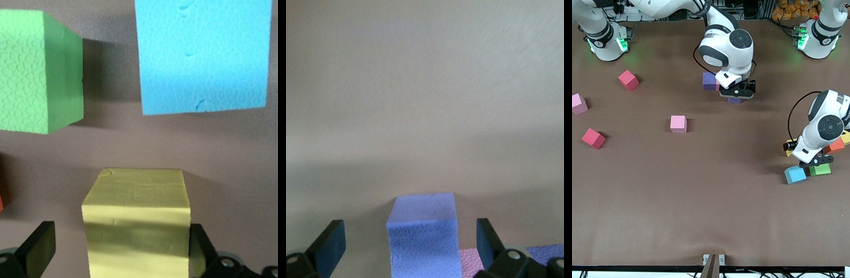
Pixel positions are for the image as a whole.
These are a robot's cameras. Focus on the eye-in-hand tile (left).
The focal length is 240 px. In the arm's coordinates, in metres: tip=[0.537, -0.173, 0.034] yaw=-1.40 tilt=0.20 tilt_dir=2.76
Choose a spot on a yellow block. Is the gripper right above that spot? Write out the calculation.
Yellow block: pixel (138, 233)
Going straight down, the gripper lands at: (122, 236)
Offset right in the picture ~ 0.014 m
Offset up in the picture ~ 0.017 m
Picture right, in the arm's axes = (cos(yaw), sin(yaw)) = (cos(-1.40), sin(-1.40)) = (0.170, -0.985)
Picture up, in the arm's axes = (-sin(yaw), cos(yaw)) = (0.985, 0.170)
Move = offset right * picture right + offset up * picture up = 0.014 * (0.170, -0.985) + 0.017 * (0.985, 0.170) = (0.019, -0.011) m
Target = tip + move = (0.537, -0.173) + (0.019, -0.011) = (0.556, -0.184) m
Distance to move = sqrt(0.019**2 + (-0.011)**2) = 0.022 m
Lined up (within 0.02 m)? 0.022 >= 0.02, so no
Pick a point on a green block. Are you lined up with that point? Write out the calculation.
Green block: pixel (6, 68)
Going straight down, the gripper lands at: (122, 236)
Offset right in the picture ~ -0.053 m
Offset up in the picture ~ 0.112 m
Picture right, in the arm's axes = (cos(yaw), sin(yaw)) = (cos(-1.40), sin(-1.40)) = (0.170, -0.985)
Picture up, in the arm's axes = (-sin(yaw), cos(yaw)) = (0.985, 0.170)
Move = offset right * picture right + offset up * picture up = -0.053 * (0.170, -0.985) + 0.112 * (0.985, 0.170) = (0.101, 0.071) m
Target = tip + move = (0.537, -0.173) + (0.101, 0.071) = (0.638, -0.102) m
Distance to move = sqrt(0.101**2 + 0.071**2) = 0.123 m
Lined up (within 0.02 m)? 0.123 >= 0.02, so no
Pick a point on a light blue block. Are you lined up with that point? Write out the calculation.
Light blue block: pixel (202, 53)
Going straight down, the gripper lands at: (122, 236)
Offset right in the picture ~ 0.045 m
Offset up in the picture ~ 0.115 m
Picture right, in the arm's axes = (cos(yaw), sin(yaw)) = (cos(-1.40), sin(-1.40)) = (0.170, -0.985)
Picture up, in the arm's axes = (-sin(yaw), cos(yaw)) = (0.985, 0.170)
Move = offset right * picture right + offset up * picture up = 0.045 * (0.170, -0.985) + 0.115 * (0.985, 0.170) = (0.121, -0.025) m
Target = tip + move = (0.537, -0.173) + (0.121, -0.025) = (0.658, -0.198) m
Distance to move = sqrt(0.121**2 + (-0.025)**2) = 0.124 m
Lined up (within 0.02 m)? 0.124 >= 0.02, so no
